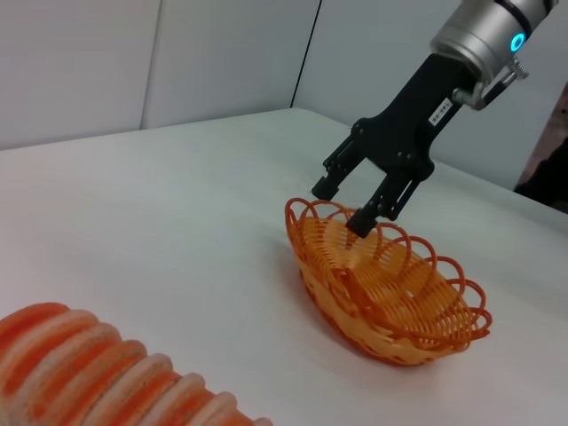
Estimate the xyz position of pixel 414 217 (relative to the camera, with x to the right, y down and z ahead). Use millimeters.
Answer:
(142, 3, 562)

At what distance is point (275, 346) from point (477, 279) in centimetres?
23.3

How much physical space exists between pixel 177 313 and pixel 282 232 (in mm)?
152

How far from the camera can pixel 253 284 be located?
1.209ft

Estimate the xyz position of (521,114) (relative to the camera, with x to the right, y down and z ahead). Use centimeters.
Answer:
(32.7, -13.6, 73.4)

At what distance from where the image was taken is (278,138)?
2.231 feet

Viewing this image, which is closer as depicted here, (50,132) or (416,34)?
(50,132)

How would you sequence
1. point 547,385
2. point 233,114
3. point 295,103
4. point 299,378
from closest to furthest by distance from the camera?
1. point 299,378
2. point 547,385
3. point 233,114
4. point 295,103

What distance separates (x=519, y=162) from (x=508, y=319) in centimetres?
40.2

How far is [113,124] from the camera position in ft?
1.796

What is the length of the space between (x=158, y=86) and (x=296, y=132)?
8.56 inches

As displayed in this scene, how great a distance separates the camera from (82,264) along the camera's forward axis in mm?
339

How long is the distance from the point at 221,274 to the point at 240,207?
0.113 m

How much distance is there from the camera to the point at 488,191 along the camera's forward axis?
28.42 inches

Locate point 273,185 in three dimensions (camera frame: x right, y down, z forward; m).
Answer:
(-0.004, -0.029, 0.536)

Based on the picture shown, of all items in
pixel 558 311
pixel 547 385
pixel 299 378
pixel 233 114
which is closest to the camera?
pixel 299 378

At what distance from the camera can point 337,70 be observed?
841mm

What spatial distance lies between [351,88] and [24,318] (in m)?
0.697

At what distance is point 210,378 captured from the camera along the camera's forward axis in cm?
28.0

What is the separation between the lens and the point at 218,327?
31.8 centimetres

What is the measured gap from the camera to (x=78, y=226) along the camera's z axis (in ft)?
1.230

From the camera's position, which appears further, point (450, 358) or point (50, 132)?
point (50, 132)

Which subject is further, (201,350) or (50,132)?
(50,132)
